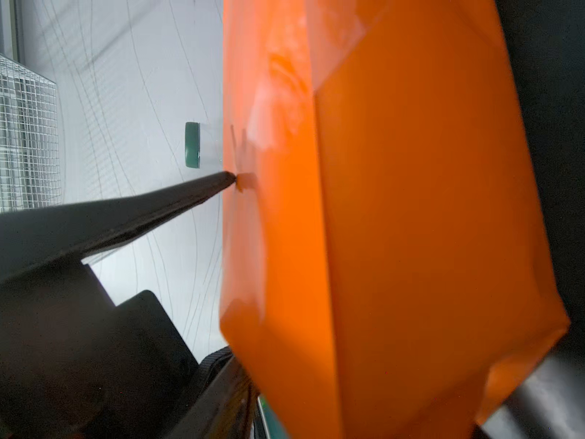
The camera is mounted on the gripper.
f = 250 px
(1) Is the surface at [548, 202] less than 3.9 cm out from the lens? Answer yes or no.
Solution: No
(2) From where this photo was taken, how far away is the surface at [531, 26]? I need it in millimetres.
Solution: 63 mm
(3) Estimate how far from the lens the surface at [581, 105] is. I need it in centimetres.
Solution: 5.4 cm
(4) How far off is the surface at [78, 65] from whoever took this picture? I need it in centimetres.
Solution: 52.6 cm
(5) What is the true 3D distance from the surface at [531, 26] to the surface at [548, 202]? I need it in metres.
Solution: 0.050 m
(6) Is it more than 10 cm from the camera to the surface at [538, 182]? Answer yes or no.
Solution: No
